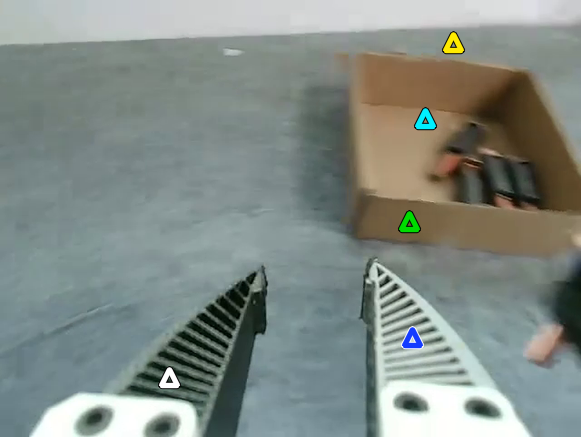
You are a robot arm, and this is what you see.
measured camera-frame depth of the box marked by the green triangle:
259 mm.
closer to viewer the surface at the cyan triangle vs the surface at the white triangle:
The surface at the white triangle.
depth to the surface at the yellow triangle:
465 mm.
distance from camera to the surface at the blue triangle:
94 mm.
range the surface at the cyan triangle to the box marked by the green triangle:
157 mm.
